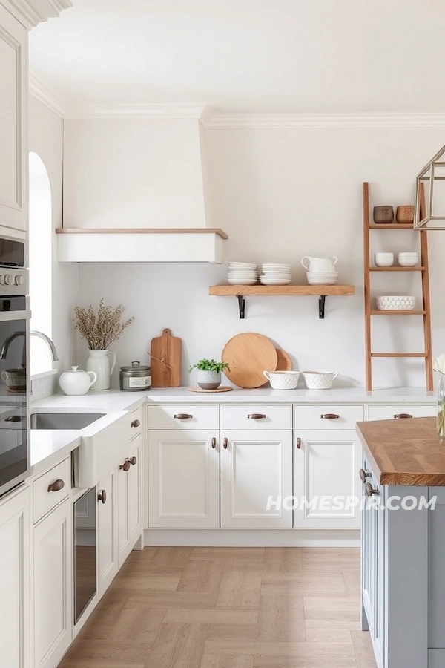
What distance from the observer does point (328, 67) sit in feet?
12.3

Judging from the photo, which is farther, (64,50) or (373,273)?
(373,273)

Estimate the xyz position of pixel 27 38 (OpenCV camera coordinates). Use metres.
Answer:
(-0.63, -0.95, 2.40)

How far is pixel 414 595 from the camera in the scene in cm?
221

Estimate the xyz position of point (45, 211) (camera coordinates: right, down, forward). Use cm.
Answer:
(-103, -71, 433)

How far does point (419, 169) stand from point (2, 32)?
3.13 meters

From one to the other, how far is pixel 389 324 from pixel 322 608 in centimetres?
193

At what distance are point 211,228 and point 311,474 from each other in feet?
5.10

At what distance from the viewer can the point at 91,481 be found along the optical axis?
2.96m

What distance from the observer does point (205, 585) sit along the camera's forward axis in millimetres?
3807

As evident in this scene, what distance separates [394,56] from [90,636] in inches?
118

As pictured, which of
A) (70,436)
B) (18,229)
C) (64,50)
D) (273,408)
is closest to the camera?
(18,229)

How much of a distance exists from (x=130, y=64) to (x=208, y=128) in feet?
3.63

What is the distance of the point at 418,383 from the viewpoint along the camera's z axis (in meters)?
4.74

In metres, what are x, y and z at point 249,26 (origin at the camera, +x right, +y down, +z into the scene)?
(0.12, -1.31, 3.18)

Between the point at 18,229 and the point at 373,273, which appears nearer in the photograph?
the point at 18,229

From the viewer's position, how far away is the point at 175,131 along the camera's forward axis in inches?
176

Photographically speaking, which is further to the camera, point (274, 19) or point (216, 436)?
point (216, 436)

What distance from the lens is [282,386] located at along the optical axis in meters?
4.57

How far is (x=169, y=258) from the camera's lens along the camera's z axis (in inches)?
173

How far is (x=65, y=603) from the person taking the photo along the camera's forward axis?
111 inches

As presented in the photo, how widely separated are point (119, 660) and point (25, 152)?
6.53ft

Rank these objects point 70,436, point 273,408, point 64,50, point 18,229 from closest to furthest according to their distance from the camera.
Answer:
1. point 18,229
2. point 70,436
3. point 64,50
4. point 273,408
